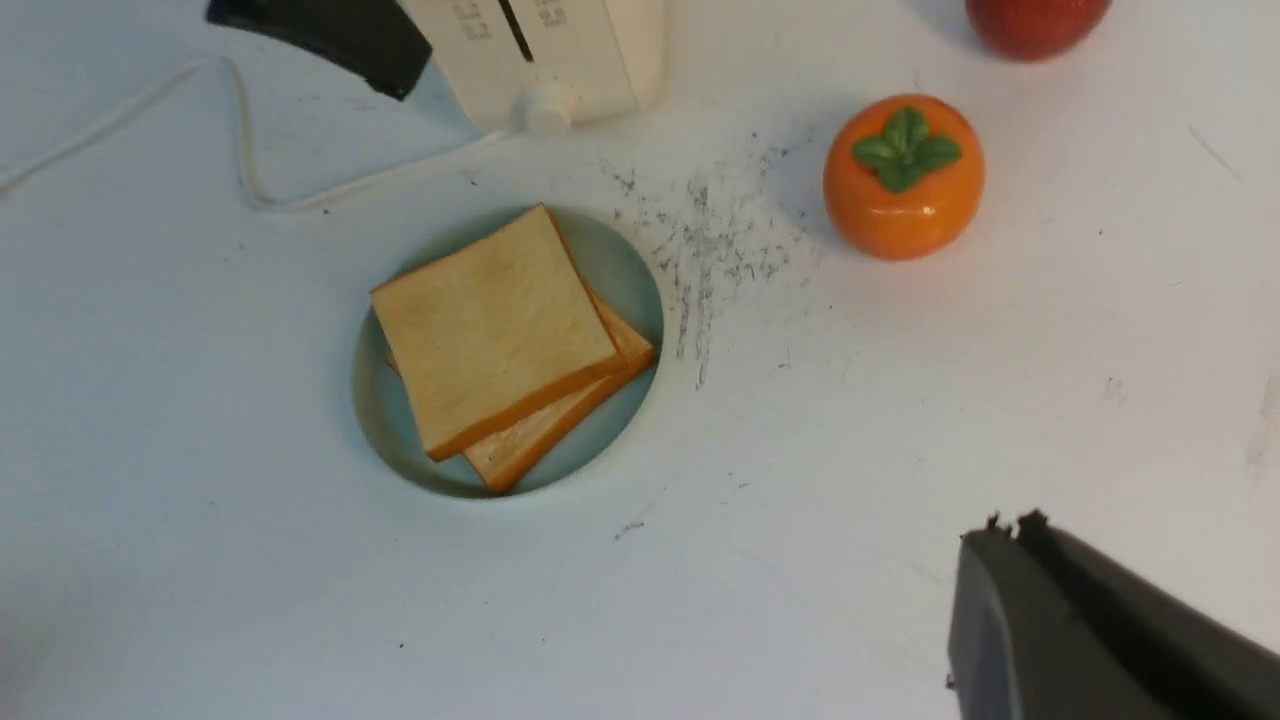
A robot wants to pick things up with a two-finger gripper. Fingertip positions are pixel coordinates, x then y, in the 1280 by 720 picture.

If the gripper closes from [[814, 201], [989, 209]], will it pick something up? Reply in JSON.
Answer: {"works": true}

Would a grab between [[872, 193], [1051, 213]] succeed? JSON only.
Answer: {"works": false, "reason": "finger_hits_object"}

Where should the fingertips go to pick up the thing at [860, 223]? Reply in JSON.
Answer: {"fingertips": [[816, 188], [991, 186]]}

